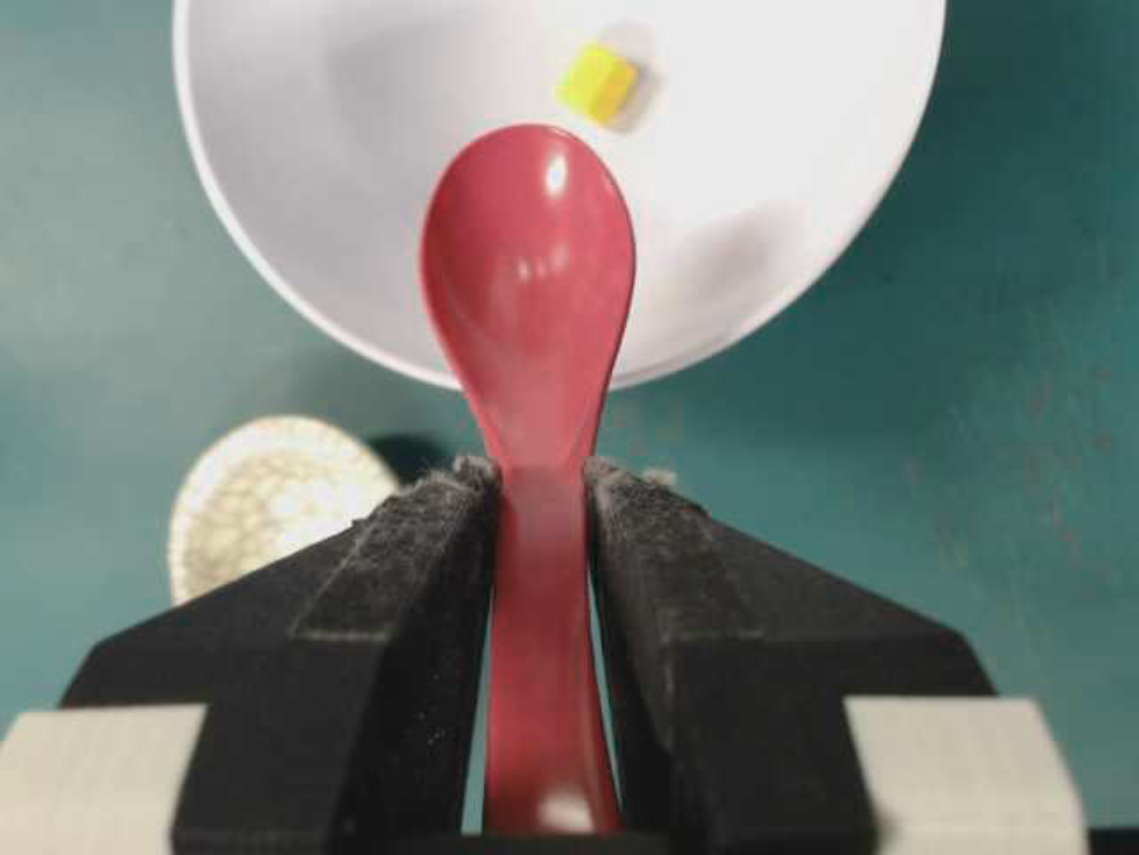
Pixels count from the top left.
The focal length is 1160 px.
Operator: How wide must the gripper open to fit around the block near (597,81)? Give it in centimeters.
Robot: 1.4 cm
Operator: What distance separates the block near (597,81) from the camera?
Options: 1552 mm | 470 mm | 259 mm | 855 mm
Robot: 259 mm
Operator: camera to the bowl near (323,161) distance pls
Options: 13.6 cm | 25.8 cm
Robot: 25.8 cm
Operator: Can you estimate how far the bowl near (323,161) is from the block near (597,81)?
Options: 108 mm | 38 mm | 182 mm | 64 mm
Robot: 64 mm
